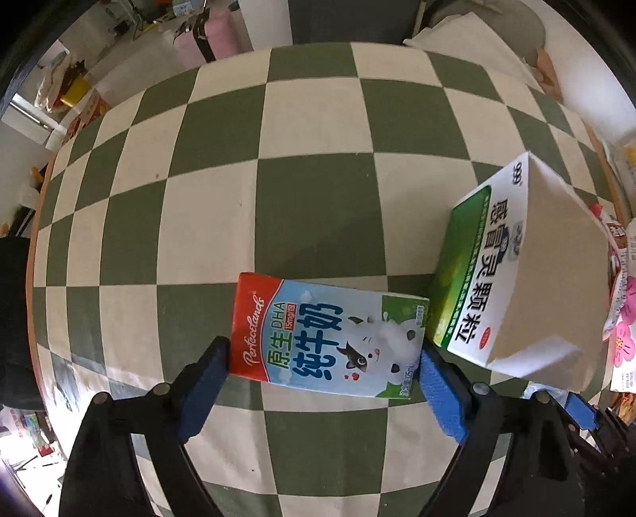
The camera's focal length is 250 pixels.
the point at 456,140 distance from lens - 0.153m
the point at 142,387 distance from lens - 0.137m
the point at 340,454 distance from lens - 0.129m
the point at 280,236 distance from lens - 0.147m
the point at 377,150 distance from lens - 0.152m
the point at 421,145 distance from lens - 0.152m
